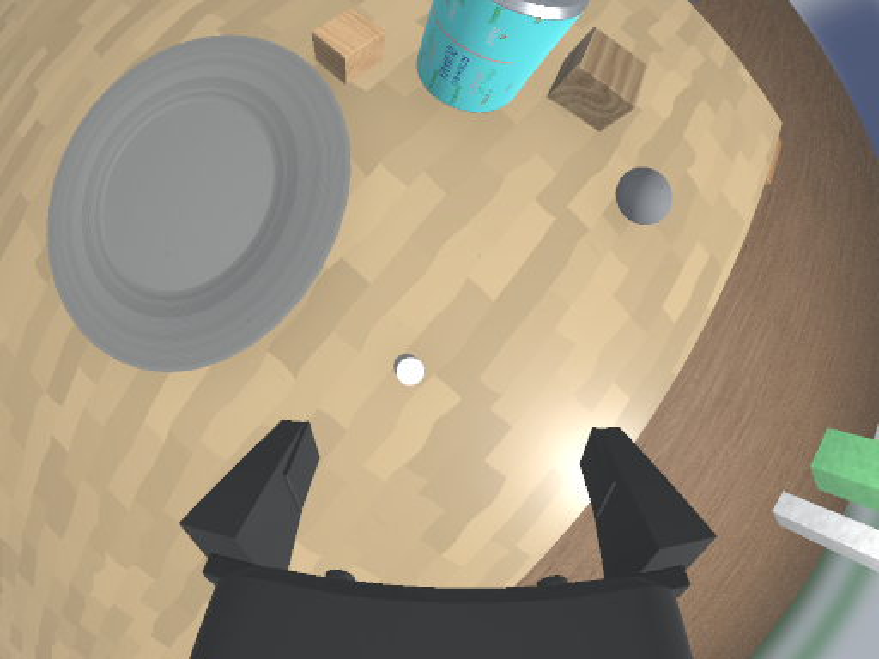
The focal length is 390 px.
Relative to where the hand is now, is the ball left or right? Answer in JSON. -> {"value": "right"}
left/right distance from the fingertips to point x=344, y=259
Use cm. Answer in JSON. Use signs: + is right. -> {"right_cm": -6.5}
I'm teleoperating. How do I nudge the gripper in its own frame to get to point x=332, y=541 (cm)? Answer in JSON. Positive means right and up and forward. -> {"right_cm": -7.8, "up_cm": -15.9, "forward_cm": 5.2}
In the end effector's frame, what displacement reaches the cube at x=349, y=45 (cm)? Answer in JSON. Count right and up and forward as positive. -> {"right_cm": -6.3, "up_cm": 13.6, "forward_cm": 16.7}
